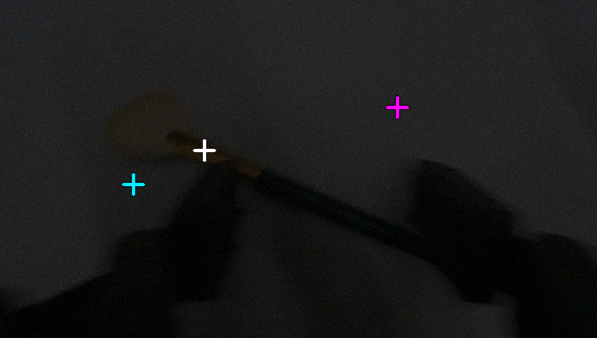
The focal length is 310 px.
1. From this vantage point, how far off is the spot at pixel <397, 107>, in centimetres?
11.0
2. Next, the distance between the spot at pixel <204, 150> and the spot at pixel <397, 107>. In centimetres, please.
7.0
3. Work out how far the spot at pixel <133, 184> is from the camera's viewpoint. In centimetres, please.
11.1
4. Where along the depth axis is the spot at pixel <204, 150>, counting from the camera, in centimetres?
10.8
